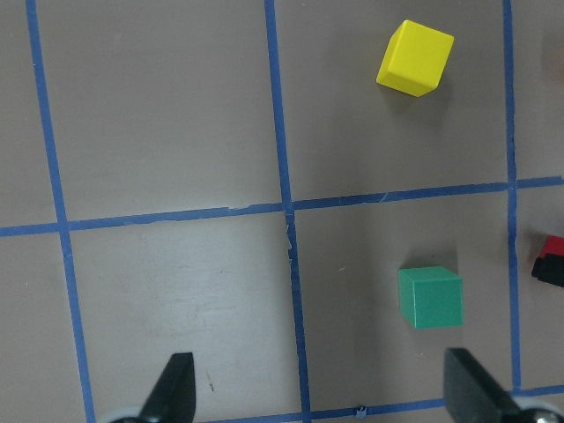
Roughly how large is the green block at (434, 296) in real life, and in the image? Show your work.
Actual span ≈ 6.4 cm
Endpoints: (399, 299), (461, 295)
Span in the image = √((461 - 399)² + (299 - 295)²) = 62 px
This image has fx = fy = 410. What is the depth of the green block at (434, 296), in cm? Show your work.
Depth = focal length · actual span / span in the image = 410 · 6.4 / 62 = 42.3 cm
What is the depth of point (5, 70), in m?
0.414
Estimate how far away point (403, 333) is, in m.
0.454
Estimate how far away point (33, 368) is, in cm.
44.8
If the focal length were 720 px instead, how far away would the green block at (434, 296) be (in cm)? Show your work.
Depth = focal length · actual span / span in the image = 720 · 6.4 / 62 = 74.3 cm
